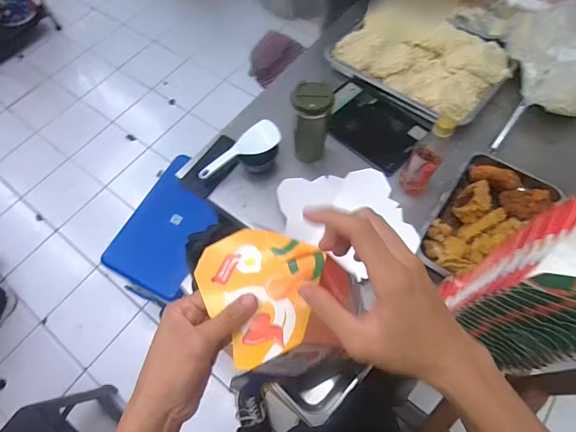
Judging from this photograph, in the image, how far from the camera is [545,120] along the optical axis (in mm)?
809

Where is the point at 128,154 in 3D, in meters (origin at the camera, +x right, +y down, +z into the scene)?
(-0.810, -0.313, 1.787)

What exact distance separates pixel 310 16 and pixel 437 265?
5.742 feet

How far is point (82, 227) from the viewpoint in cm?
161.8

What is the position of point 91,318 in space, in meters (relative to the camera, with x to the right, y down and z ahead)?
(-0.845, 0.439, 1.509)

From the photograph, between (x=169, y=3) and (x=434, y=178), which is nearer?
(x=434, y=178)

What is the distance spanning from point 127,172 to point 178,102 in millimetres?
483

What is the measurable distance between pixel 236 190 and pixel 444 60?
56.0 centimetres

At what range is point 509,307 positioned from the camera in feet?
1.173

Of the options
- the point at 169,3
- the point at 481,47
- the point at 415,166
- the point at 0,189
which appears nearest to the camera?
the point at 415,166

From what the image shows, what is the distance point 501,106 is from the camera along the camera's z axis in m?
0.882

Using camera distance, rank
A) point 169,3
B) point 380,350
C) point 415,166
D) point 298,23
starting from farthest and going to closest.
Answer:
point 169,3, point 298,23, point 415,166, point 380,350

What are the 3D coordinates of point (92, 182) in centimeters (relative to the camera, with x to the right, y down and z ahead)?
(-96.0, -16.4, 172.0)

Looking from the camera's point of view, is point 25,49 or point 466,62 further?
point 25,49

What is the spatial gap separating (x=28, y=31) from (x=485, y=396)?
2638mm

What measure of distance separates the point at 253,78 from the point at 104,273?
4.059ft

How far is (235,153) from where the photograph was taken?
30.00 inches

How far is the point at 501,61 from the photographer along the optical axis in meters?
0.852

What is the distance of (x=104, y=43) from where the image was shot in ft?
7.194

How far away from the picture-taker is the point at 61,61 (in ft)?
6.881

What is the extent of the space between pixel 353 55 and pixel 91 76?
1.963 meters

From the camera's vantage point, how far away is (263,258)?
1.145ft

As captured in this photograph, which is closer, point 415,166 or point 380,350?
point 380,350
